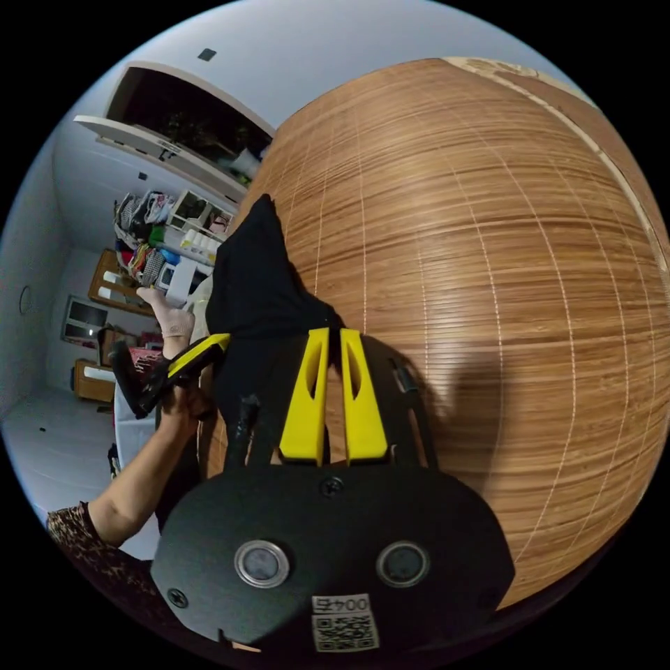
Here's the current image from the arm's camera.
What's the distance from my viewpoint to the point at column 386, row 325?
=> 182 millimeters
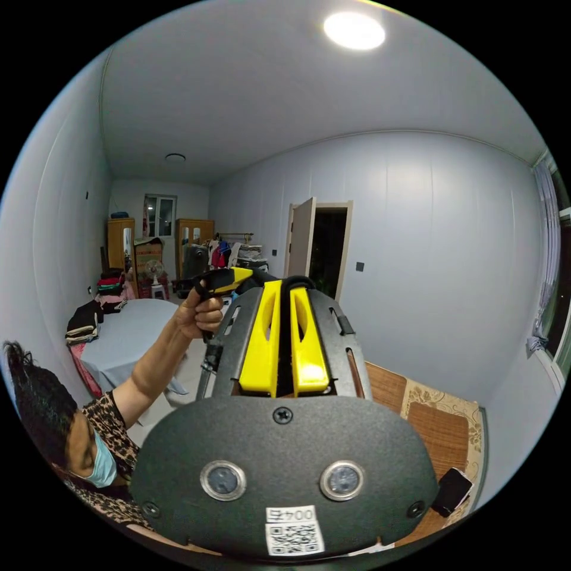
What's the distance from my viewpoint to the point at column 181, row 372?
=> 1829 millimeters
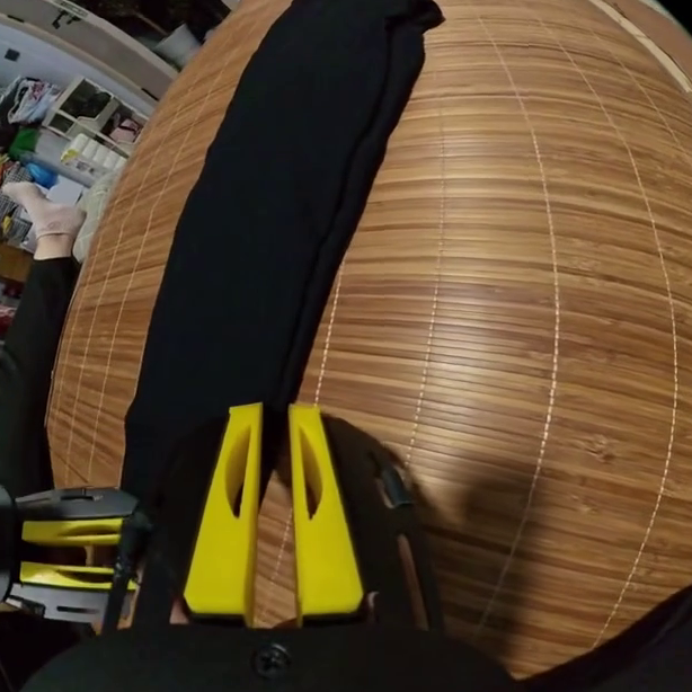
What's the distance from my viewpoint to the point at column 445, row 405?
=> 159 millimeters
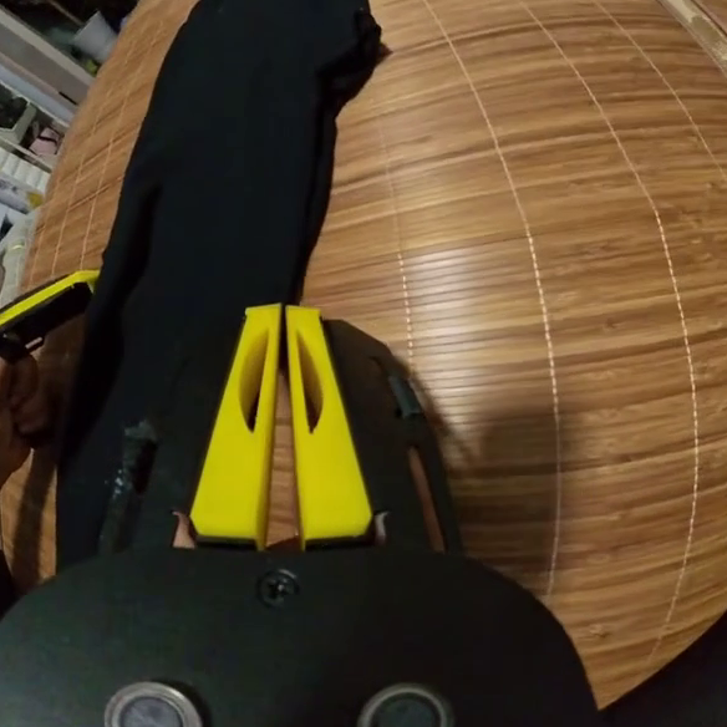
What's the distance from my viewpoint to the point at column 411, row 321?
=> 170 millimeters
